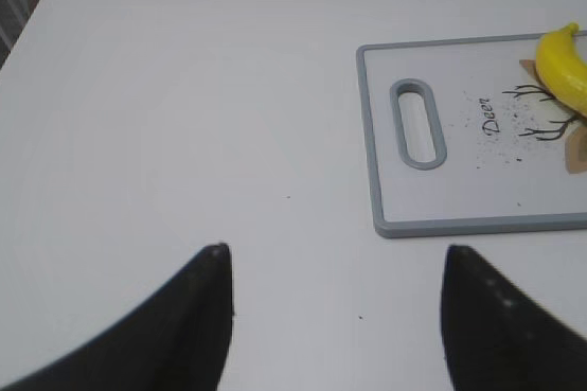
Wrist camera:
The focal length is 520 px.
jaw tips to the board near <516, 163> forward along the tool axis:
12 in
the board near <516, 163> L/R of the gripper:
Right
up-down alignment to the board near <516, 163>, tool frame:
4 in down
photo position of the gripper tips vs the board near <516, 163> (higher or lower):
Lower
